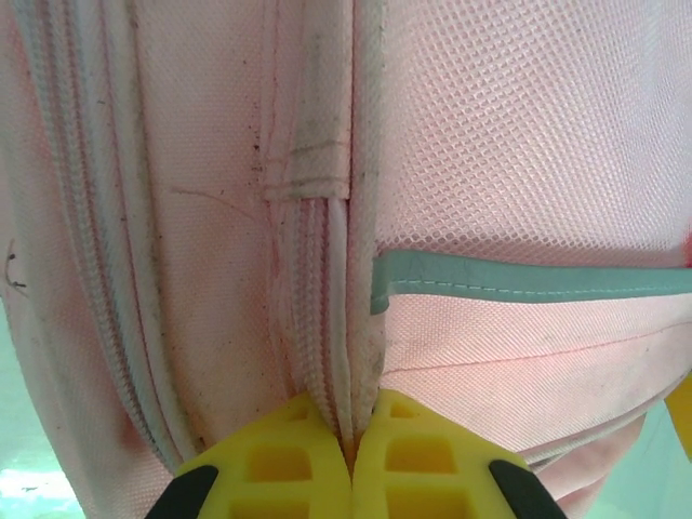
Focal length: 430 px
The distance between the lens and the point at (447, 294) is 9.8 centimetres.
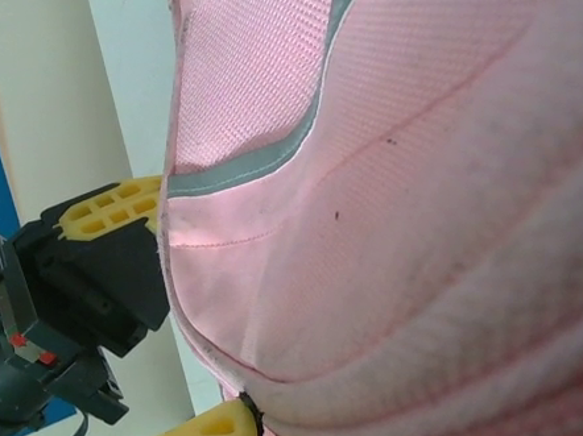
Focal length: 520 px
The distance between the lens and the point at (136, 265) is 22.4 centimetres.
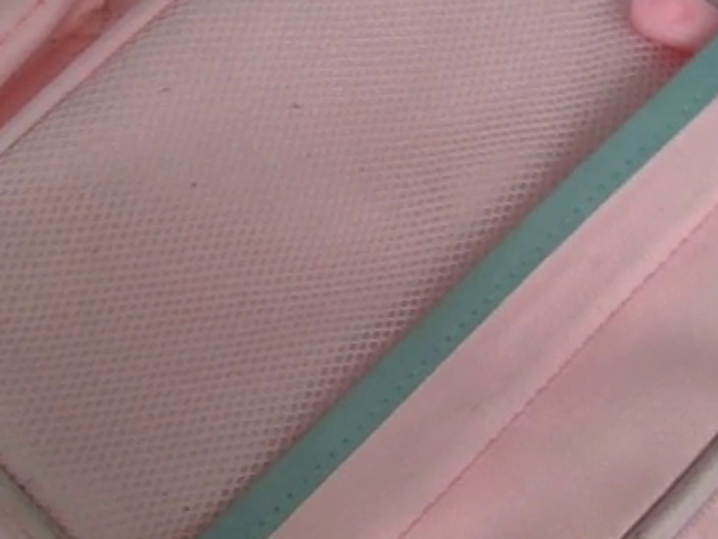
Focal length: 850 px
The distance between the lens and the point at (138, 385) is 16.1 centimetres.
